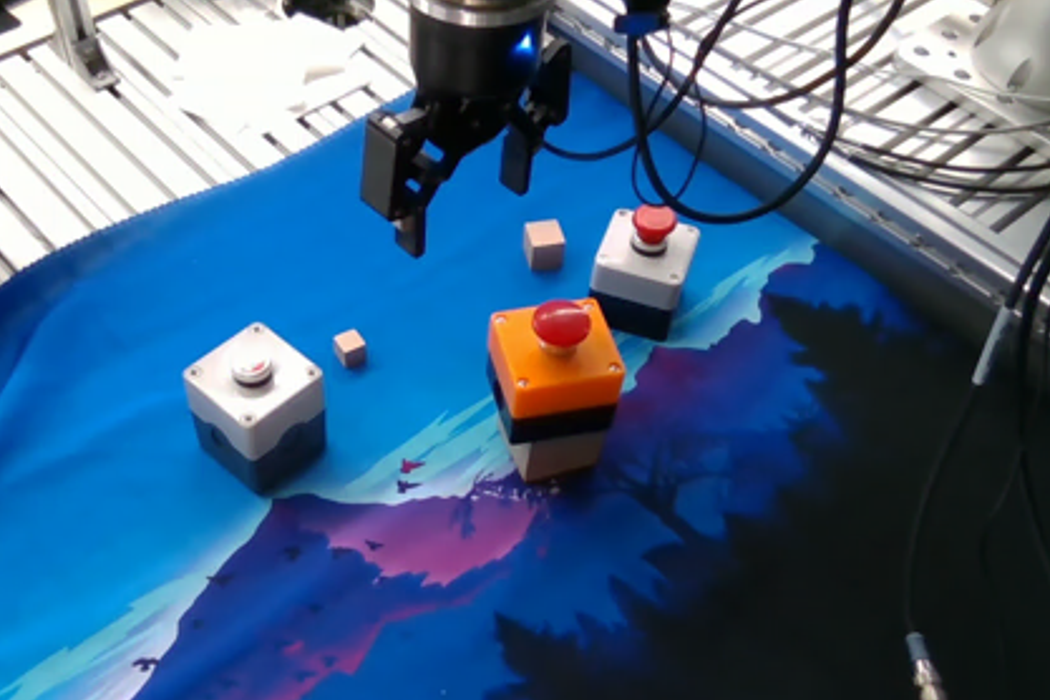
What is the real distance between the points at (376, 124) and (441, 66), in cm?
4.8
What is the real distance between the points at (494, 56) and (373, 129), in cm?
7.8
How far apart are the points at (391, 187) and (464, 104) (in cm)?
6.2
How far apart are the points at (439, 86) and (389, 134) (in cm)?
3.8
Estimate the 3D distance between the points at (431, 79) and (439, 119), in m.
0.02
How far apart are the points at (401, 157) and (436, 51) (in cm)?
5.9
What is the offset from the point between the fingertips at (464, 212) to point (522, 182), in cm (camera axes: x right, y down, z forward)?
3.8, -2.1, 0.9
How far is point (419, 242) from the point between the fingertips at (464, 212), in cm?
4.9
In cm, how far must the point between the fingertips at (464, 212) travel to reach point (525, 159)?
5.0
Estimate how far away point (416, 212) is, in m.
0.69
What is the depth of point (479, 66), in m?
0.62
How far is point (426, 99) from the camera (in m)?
0.65
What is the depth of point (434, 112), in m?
0.65
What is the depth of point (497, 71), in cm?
62.3
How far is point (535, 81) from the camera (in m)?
0.72
